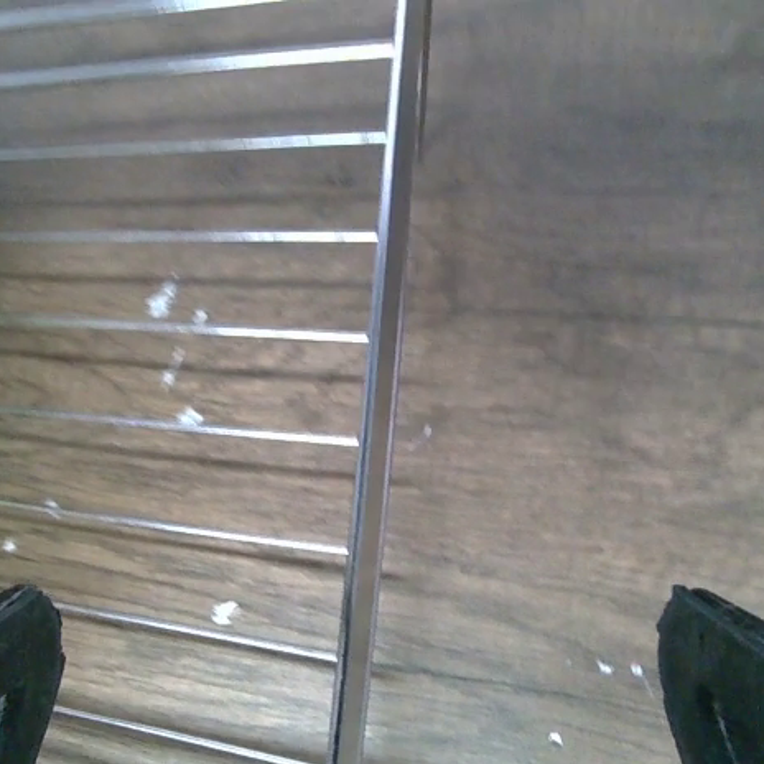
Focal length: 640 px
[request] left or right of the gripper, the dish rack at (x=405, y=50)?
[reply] right
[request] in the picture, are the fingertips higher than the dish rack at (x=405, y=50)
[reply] no
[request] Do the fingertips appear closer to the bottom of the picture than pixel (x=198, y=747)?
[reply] no
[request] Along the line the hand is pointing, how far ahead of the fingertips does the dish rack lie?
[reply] ~0.177 m
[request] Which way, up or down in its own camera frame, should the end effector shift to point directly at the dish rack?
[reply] up
